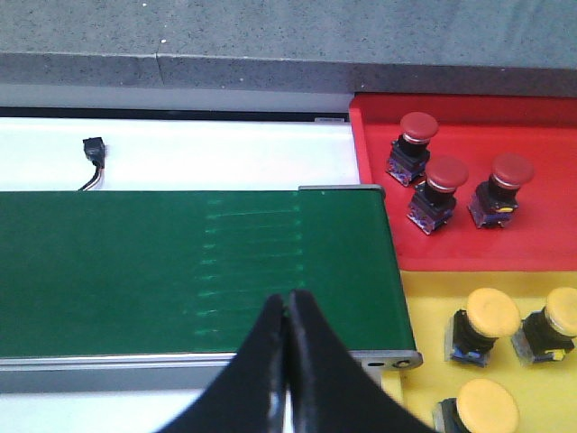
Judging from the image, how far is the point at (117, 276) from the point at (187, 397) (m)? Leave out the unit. 0.110
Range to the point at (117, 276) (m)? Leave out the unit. 0.340
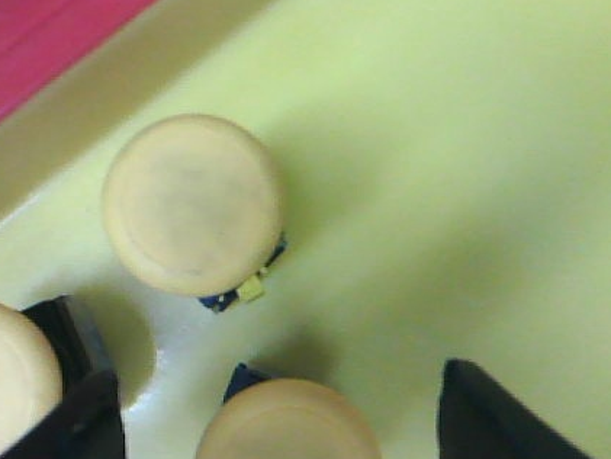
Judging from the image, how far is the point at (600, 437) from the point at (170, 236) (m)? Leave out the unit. 0.150
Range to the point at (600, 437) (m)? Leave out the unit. 0.219
